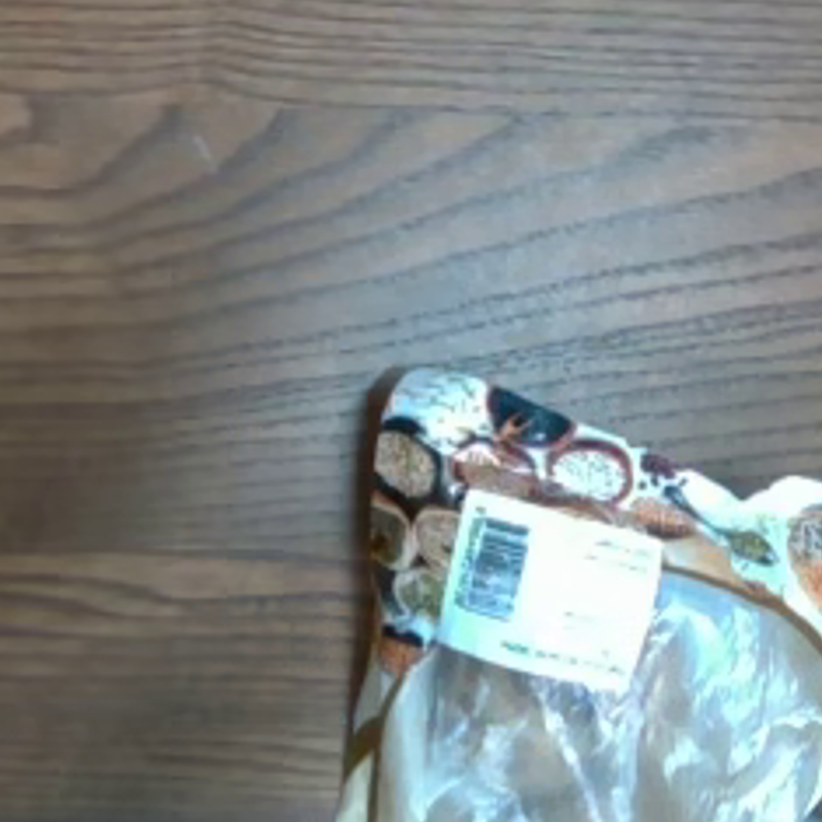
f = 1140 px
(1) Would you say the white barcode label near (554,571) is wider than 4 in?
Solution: No.
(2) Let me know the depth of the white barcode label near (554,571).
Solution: About 0.270 m.
